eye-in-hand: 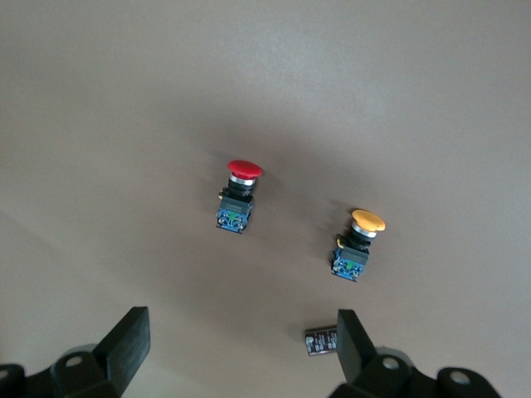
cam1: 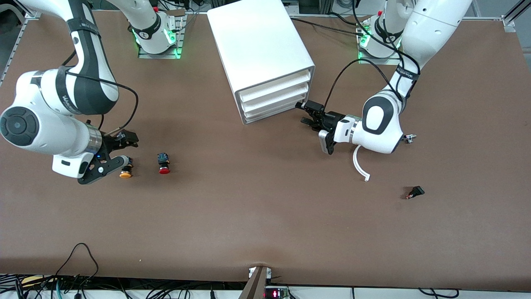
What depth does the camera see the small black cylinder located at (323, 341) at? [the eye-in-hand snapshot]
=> 414mm
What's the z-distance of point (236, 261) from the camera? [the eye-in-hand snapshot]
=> 413mm
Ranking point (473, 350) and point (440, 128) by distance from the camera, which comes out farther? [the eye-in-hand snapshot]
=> Point (473, 350)
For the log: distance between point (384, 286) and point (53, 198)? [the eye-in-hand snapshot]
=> 437mm
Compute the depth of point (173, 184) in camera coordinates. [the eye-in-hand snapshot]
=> 388mm
